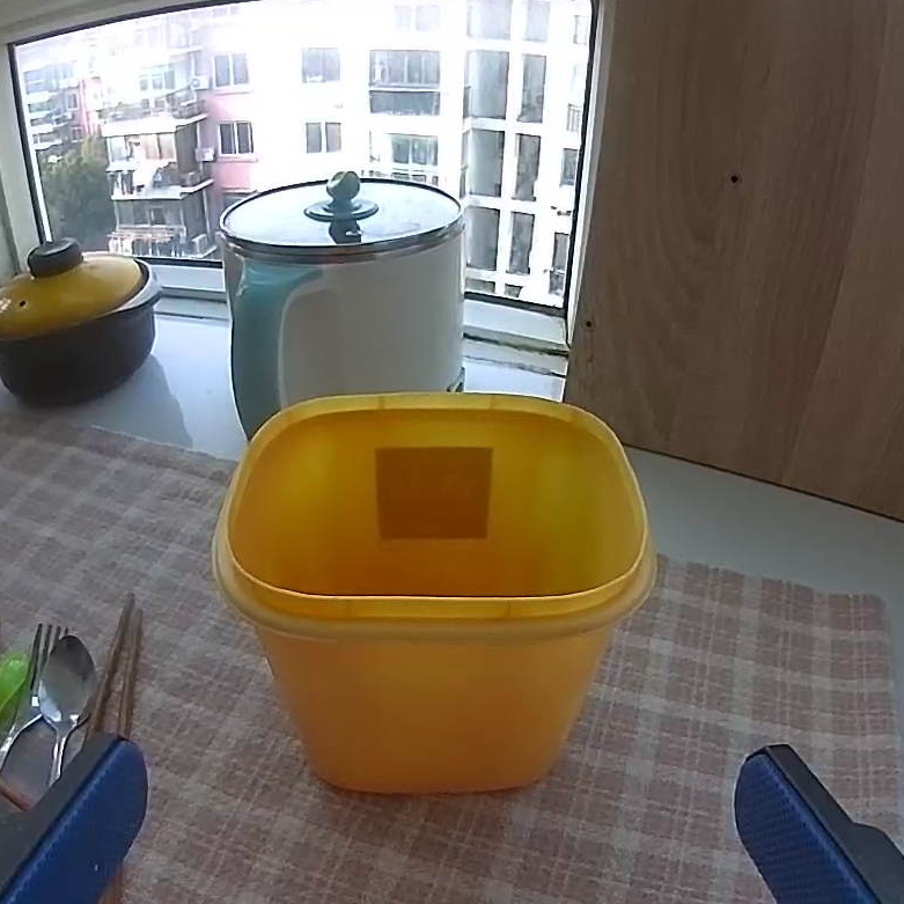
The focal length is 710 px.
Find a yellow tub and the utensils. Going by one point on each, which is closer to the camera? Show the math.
Yellow tub: pixel (436, 632), depth ≈ 20.5 cm
Utensils: pixel (23, 713), depth ≈ 32.3 cm
Compare the depths: 20.5 < 32.3
Closer: yellow tub
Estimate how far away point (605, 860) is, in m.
0.283
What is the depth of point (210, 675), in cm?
35.2
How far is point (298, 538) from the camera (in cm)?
29.7
